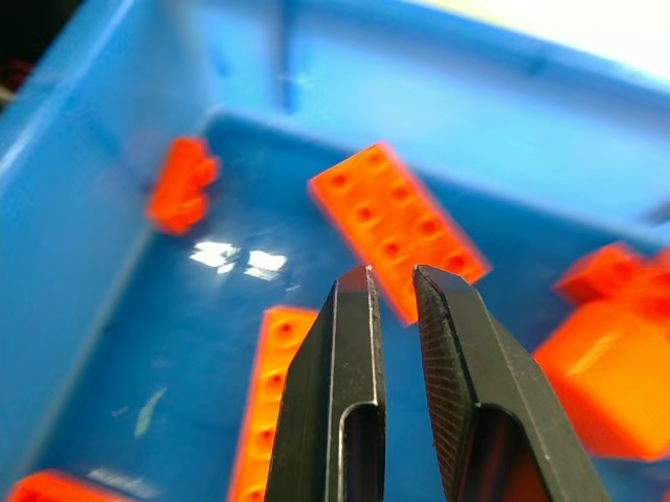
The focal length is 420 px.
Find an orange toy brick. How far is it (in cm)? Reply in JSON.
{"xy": [375, 203], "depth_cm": 14.8}
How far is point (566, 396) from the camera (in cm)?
11.8
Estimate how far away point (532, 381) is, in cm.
6.1
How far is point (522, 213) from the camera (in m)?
0.17
